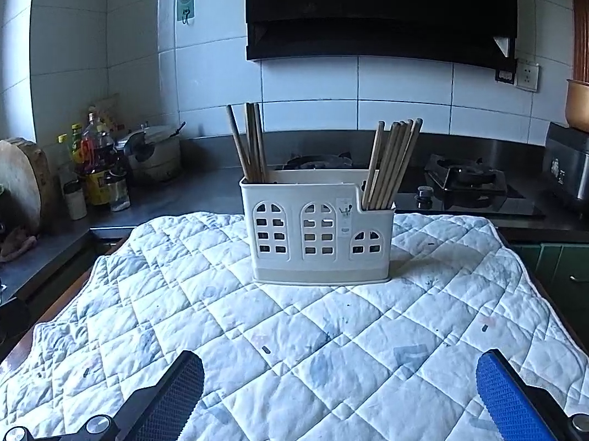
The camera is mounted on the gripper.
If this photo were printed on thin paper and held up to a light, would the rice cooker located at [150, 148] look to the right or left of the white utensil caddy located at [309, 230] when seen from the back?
right
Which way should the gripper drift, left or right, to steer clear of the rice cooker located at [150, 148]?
right
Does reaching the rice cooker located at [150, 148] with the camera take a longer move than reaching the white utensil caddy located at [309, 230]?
yes
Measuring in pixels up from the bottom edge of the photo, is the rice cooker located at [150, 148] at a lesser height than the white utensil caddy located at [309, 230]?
no
